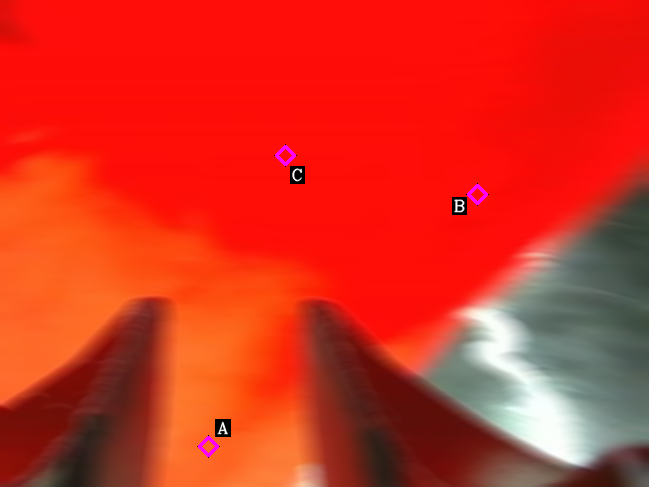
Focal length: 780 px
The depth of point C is 0.157 m.
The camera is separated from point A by 0.204 m.
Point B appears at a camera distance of 0.155 m.
